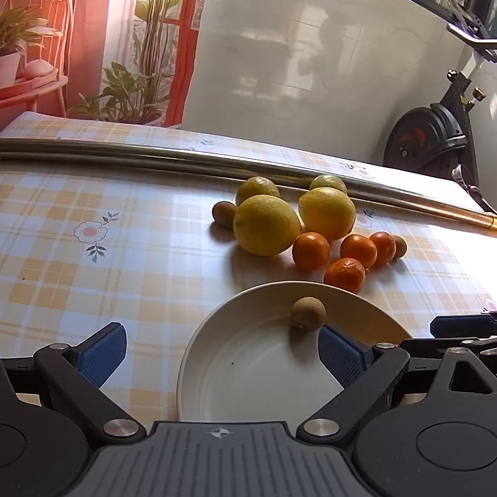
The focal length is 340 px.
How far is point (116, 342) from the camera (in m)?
0.130
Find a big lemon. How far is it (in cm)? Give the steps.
Location: (266, 226)
Endpoints: (239, 244), (290, 206)
Span in pixels = sqrt((290 - 239)^2 + (244 - 206)^2) = 64 px
Real span ≈ 5.7 cm
Depth = focal length * real span / span in pixels = 340 * 5.7 / 64 = 30.3 cm
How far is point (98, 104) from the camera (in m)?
0.913
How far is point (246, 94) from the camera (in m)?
1.374
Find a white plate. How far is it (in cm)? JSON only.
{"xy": [241, 369], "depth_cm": 22.3}
